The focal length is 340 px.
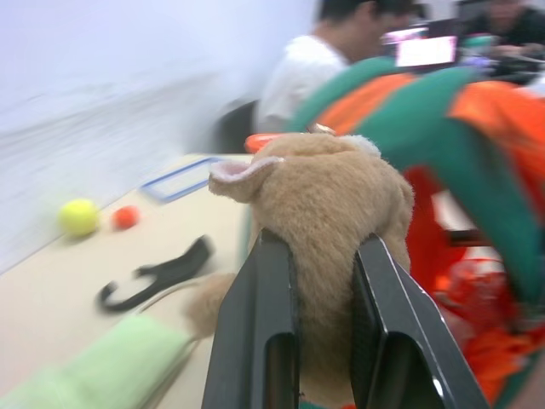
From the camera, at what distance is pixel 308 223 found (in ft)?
0.259

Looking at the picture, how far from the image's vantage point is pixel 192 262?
492 mm

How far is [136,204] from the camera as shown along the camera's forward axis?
76.2 cm

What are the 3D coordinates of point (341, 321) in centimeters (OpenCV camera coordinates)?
(1.5, 2.5, 7.3)

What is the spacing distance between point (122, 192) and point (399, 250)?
0.771m

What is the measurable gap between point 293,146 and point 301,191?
27 millimetres

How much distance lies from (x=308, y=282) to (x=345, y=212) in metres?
0.020

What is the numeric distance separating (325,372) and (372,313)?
23mm

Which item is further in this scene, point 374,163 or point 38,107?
point 38,107

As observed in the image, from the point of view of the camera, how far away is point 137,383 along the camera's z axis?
0.323 m

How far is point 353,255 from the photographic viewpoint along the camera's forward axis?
0.076 meters

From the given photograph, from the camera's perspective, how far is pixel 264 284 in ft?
0.211

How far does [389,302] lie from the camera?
63 millimetres

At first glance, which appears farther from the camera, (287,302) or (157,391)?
(157,391)

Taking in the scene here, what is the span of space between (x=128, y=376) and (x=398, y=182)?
0.342 metres

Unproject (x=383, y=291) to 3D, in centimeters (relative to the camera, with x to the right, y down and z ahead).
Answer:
(2.1, 1.7, 6.4)

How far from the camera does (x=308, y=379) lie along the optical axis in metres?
0.076

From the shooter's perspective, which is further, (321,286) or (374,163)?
(374,163)

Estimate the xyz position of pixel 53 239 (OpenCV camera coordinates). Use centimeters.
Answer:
(-41.5, 6.4, 62.7)

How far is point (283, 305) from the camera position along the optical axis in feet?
0.199

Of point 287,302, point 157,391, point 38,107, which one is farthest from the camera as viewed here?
point 38,107

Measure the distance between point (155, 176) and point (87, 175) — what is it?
0.603 feet

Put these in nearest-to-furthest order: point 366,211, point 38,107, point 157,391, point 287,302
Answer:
point 287,302 < point 366,211 < point 157,391 < point 38,107
